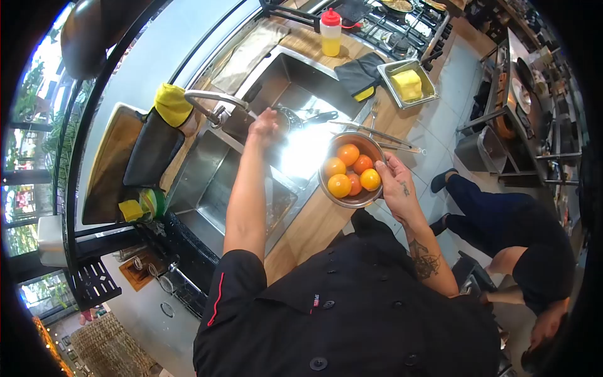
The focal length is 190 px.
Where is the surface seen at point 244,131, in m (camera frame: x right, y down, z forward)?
(-0.189, -0.205, 0.621)

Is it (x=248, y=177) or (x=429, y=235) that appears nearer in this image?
(x=429, y=235)

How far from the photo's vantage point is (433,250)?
310 millimetres

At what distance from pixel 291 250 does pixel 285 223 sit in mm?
88

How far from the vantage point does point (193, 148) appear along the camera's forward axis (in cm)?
61.7

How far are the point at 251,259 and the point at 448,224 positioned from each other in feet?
5.426

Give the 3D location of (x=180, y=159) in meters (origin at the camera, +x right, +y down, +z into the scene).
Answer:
(-0.449, -0.119, 0.627)

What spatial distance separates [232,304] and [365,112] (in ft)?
1.929

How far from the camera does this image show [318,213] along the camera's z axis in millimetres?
577

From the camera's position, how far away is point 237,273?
28.4cm

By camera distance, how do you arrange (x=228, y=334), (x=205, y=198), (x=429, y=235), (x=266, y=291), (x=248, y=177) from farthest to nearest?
(x=205, y=198)
(x=248, y=177)
(x=429, y=235)
(x=266, y=291)
(x=228, y=334)

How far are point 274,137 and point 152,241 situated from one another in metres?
0.664

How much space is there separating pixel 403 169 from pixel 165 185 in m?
0.803

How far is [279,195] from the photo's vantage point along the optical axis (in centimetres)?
78.6

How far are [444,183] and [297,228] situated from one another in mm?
1490

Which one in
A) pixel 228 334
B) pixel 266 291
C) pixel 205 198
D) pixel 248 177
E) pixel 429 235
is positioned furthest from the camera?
pixel 205 198

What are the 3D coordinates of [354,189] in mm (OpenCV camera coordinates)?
(113, -3, 389)

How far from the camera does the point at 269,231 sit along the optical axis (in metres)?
0.793

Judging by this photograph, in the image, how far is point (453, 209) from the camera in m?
1.316

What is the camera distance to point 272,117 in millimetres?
575

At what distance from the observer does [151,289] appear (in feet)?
1.692
